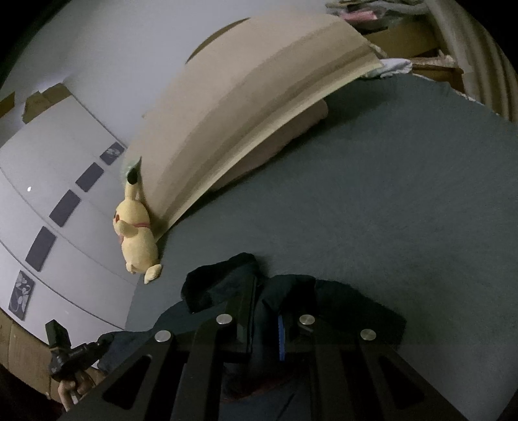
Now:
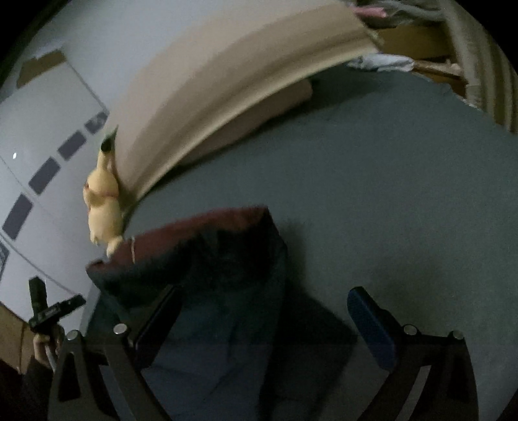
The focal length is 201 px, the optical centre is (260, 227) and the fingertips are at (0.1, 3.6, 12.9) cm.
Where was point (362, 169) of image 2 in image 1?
[385, 182]
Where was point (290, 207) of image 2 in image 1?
[323, 225]
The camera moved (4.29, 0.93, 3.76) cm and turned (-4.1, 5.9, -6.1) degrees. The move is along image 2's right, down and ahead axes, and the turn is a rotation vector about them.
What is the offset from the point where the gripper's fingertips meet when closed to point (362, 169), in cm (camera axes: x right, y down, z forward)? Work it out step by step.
Same point in image 1: (385, 182)
Lens distortion: too large to triangulate
Estimated depth ≈ 25.2 cm
Right of the camera ≈ 14.6 cm
Down from the camera ≈ -8.3 cm
From the fingertips = (right, down, depth) − fingertips = (14.6, -8.3, 25.2) − (0.1, 3.6, 12.9) = (14.5, -11.9, 12.3) cm
Between the fingers? no
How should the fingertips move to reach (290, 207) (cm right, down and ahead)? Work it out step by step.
Same point in image 1: (323, 225)
Lens distortion: too large to triangulate
Estimated depth ≈ 27.4 cm
Right of the camera = (x − centre x) × depth / focal length = (290 − 260) × 27.4 / 201 = 4.1 cm
Down from the camera = (y − centre y) × depth / focal length = (207 − 227) × 27.4 / 201 = -2.7 cm
From the fingertips = (right, down, depth) − fingertips = (4.1, -2.7, 27.4) − (0.1, 3.6, 12.9) = (4.0, -6.3, 14.5) cm
Between the fingers? no
